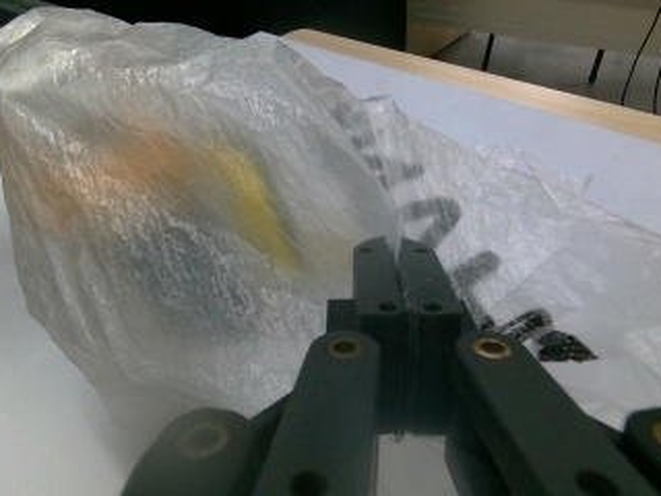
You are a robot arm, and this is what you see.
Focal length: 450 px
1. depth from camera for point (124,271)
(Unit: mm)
153 mm
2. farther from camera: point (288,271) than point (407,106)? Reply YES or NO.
NO
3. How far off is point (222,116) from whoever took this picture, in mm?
150 mm
